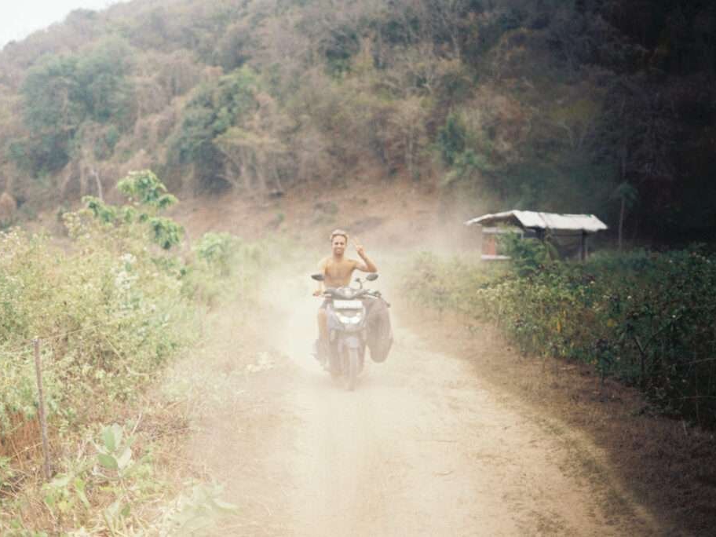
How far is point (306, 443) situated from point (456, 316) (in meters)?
6.84

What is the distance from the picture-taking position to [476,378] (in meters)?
8.45

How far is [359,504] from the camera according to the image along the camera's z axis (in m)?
4.77

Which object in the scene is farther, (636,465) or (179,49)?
(179,49)

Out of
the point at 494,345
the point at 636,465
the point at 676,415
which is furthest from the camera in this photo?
the point at 494,345

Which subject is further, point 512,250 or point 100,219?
point 512,250

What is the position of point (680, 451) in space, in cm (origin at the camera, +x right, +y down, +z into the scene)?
(293, 166, 537)

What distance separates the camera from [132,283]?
7754 mm

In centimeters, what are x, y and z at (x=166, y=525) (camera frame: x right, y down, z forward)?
(-131, 177, 405)

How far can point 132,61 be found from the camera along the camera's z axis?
42.4 metres

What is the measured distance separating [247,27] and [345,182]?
72.1ft

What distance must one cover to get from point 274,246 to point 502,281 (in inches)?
608

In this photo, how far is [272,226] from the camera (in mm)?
40766

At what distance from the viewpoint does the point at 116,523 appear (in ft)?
13.0

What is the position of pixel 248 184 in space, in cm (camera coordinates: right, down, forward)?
(-818, -624, 4401)

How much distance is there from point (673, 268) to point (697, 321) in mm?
7146

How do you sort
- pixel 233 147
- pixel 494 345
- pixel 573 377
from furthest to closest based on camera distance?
pixel 233 147, pixel 494 345, pixel 573 377

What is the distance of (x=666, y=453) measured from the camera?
536cm

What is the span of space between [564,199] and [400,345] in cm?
2251

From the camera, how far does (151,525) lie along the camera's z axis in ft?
13.5

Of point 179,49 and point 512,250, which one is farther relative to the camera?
point 179,49

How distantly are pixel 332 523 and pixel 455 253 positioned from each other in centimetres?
1958

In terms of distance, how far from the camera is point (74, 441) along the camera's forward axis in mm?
5274
